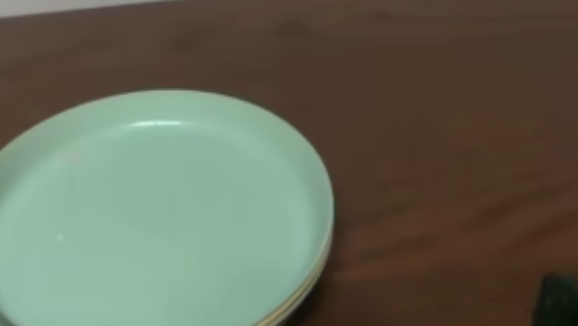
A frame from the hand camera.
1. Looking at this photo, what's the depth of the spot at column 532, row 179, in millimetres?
Approximately 387 mm.
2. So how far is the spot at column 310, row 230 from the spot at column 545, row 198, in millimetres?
Around 129 mm, point to point.
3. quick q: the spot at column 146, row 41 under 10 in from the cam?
No.
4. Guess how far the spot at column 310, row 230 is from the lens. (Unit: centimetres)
32.7 cm.
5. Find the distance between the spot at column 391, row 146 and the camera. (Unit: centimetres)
About 41.1 cm from the camera.
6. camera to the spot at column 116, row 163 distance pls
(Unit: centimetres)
Roughly 37.1 cm.
